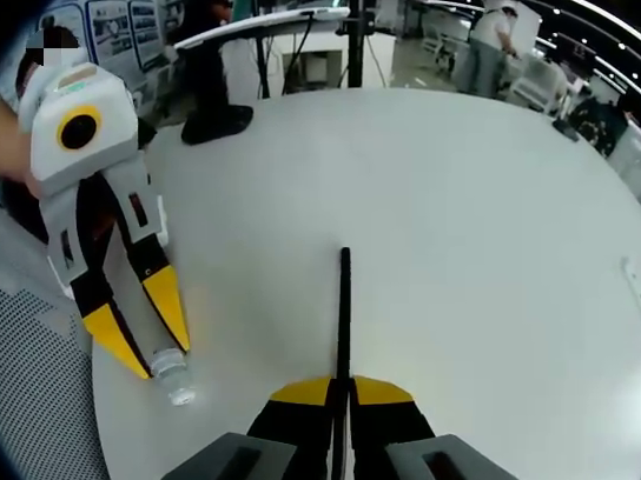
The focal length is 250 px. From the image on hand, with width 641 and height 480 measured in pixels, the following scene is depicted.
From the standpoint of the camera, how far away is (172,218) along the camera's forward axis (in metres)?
0.194

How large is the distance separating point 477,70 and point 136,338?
3562 millimetres

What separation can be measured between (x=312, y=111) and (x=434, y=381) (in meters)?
0.330

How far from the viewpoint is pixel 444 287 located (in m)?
0.146

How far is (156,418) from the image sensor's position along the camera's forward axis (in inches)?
3.79

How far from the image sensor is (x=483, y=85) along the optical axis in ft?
6.938

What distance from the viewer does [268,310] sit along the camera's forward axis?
14.2 cm

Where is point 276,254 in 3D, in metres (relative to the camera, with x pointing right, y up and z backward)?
(-0.030, -0.010, -0.166)

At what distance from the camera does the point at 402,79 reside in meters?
2.569

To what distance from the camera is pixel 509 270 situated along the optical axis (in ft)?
0.496

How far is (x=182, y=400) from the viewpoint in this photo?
106 mm

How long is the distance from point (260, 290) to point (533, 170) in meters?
0.368

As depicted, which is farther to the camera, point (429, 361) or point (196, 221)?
point (196, 221)

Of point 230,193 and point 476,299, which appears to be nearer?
point 476,299

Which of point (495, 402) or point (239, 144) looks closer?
point (495, 402)

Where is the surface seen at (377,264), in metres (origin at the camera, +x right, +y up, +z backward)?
(0.037, -0.016, -0.159)

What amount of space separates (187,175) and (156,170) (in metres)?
0.065
